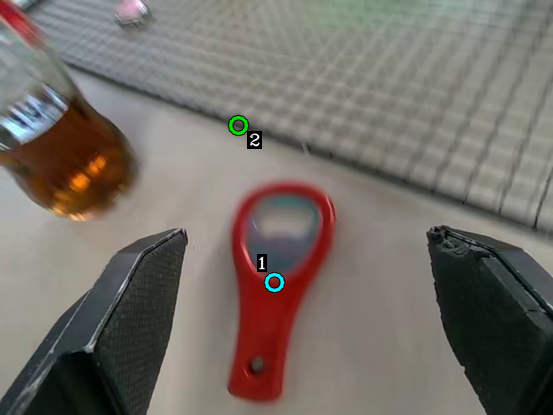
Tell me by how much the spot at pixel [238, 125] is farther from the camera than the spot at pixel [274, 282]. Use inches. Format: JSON {"answer_in": 2.3}
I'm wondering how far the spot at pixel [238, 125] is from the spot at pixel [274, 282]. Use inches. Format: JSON {"answer_in": 3.8}
